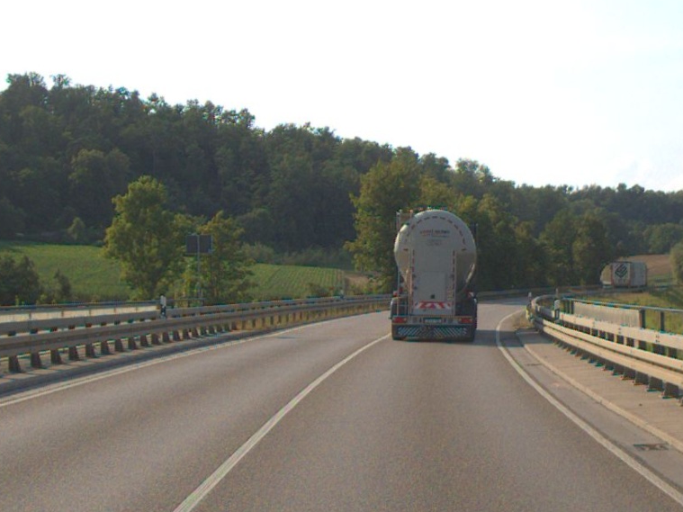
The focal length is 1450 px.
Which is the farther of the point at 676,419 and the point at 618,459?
the point at 676,419

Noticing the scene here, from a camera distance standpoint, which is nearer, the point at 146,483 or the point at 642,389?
the point at 146,483

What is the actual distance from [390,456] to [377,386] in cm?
973

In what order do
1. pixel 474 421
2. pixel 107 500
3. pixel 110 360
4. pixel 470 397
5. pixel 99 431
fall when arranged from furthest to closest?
1. pixel 110 360
2. pixel 470 397
3. pixel 474 421
4. pixel 99 431
5. pixel 107 500

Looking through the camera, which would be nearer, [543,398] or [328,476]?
[328,476]

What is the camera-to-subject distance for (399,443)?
1478 cm

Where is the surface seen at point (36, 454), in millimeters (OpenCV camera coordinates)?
(-2813, 1751, 13511)

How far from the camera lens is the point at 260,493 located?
10963 millimetres

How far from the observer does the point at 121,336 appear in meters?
31.3

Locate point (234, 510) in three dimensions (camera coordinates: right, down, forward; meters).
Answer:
(-0.75, 1.71, 10.22)

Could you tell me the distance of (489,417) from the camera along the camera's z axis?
17.8 metres

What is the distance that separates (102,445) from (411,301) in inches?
1130

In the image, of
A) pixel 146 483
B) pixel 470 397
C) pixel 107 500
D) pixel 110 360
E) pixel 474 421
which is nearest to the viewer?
pixel 107 500

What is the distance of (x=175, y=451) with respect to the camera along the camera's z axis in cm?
1390

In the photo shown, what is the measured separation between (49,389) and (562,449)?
10042 mm

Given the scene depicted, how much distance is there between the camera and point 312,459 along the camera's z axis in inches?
522

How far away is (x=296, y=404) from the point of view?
19582 mm

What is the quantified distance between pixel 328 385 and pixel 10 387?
5.06 meters

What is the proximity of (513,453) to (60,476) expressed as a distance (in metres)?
4.50

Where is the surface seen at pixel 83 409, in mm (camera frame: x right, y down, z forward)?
(-3240, 1842, 18384)

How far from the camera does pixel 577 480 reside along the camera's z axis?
12.0m

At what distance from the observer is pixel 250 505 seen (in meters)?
10.4

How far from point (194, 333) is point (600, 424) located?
2571 cm
